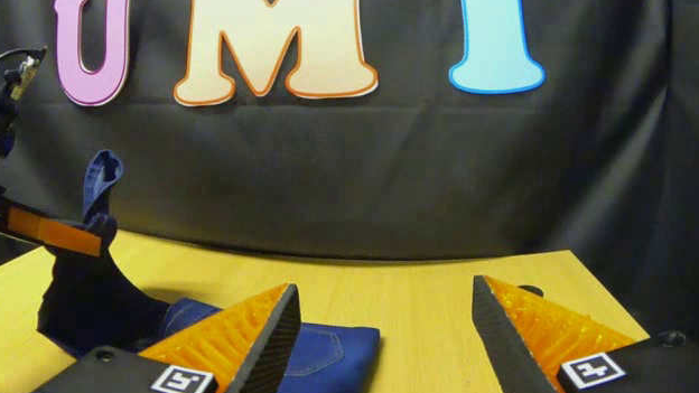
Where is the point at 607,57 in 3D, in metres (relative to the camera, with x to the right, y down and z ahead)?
(0.503, -0.283, 0.514)

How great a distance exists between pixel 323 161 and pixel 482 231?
345mm

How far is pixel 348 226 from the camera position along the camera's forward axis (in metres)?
0.69

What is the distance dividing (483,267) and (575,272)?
0.605 feet

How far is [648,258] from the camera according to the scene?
2.130 feet

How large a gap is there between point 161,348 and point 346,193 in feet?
1.87

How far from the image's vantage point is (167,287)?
596 millimetres

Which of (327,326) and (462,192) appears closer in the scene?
(327,326)

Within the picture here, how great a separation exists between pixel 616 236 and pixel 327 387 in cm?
72.3

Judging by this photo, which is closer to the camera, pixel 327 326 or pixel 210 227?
pixel 327 326

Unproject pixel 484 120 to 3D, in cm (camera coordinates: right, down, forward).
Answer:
(23.6, -14.6, 58.1)

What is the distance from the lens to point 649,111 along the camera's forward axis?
0.56 metres

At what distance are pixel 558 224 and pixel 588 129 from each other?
23.6 cm

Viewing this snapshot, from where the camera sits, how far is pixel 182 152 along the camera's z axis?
0.65 m

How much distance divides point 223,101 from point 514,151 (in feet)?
1.78

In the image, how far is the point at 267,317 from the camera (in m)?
0.13

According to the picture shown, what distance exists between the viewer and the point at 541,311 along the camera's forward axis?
112 millimetres

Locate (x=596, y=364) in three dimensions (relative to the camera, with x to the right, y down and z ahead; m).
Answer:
(0.060, 0.054, 0.067)

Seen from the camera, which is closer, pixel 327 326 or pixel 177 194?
pixel 327 326

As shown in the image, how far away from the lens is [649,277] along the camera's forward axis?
63.6 centimetres

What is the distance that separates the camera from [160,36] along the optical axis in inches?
22.48
